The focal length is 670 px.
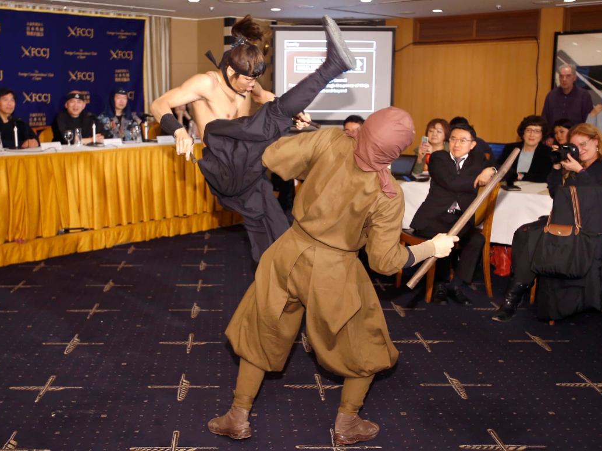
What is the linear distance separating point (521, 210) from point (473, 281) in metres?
0.71

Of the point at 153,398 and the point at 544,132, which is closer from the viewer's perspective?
the point at 153,398

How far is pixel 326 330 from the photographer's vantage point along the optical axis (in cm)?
248

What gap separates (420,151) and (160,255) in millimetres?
2336

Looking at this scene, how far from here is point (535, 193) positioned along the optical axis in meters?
4.66

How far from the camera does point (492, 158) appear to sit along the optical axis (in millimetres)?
5836

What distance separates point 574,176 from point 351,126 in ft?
6.70

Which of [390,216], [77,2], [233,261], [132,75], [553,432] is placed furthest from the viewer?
[132,75]

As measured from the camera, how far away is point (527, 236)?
13.8 ft

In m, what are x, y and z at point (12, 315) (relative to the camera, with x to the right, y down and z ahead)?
(-1.79, 0.56, 4.18)

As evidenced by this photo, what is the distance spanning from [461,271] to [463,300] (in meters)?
0.20

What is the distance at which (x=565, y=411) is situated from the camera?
9.88ft

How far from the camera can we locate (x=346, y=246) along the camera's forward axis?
2.37 m

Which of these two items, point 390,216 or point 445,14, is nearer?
point 390,216

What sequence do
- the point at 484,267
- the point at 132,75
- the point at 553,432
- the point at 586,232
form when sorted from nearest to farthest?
the point at 553,432, the point at 586,232, the point at 484,267, the point at 132,75

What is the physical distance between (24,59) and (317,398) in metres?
6.43

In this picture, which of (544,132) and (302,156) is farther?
(544,132)

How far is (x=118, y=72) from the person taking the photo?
882 centimetres

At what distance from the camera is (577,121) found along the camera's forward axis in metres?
7.30

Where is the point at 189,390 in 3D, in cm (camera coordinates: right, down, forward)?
(-53, 79, 318)

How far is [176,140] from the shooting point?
2.83m

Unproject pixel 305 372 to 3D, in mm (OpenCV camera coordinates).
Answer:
(24, 753, 3418)

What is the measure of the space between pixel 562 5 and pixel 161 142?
5296mm
